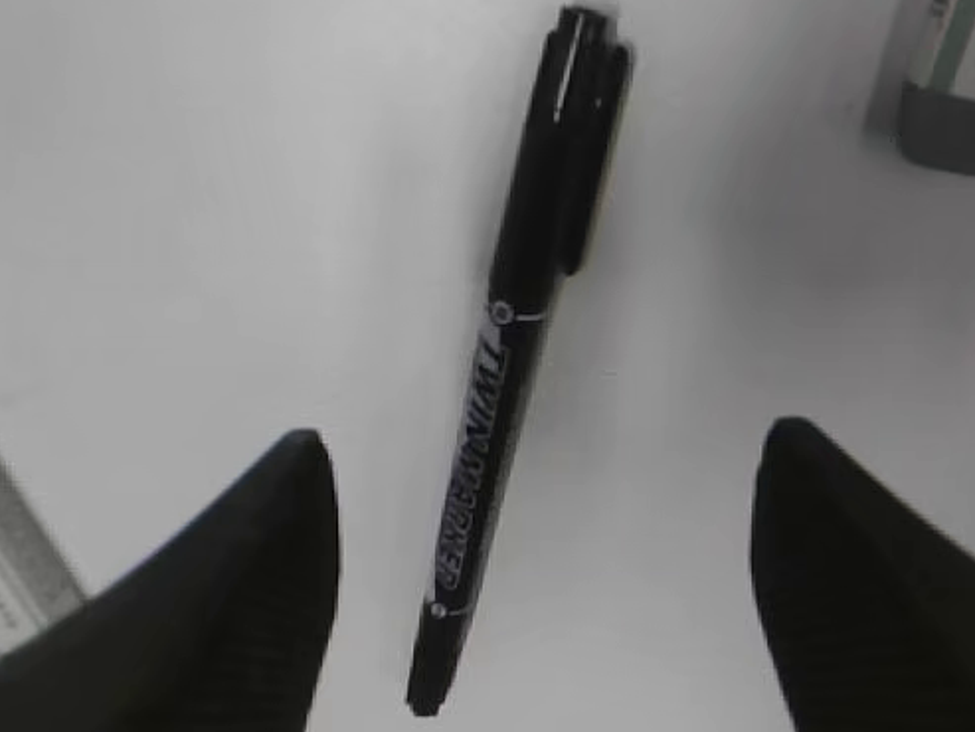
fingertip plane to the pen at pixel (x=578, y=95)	5 centimetres
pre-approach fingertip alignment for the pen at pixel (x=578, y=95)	1 centimetre to the right, then 4 centimetres up
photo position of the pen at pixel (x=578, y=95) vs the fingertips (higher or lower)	higher
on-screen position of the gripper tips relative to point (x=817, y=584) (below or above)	above
